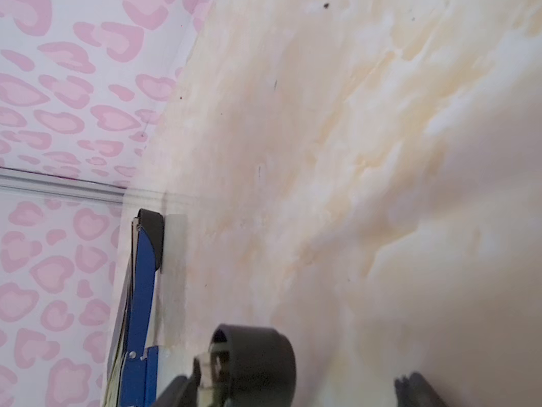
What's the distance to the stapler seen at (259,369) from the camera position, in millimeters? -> It's roughly 112 millimeters from the lens.
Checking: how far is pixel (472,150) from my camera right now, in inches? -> Looks like 3.5 inches.
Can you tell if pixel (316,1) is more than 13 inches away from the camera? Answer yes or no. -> No.
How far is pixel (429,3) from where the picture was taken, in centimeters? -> Roughly 10.8 centimeters from the viewpoint.
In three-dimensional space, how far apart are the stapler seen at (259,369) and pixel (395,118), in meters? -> 0.090 meters
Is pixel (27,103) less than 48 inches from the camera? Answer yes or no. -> Yes.
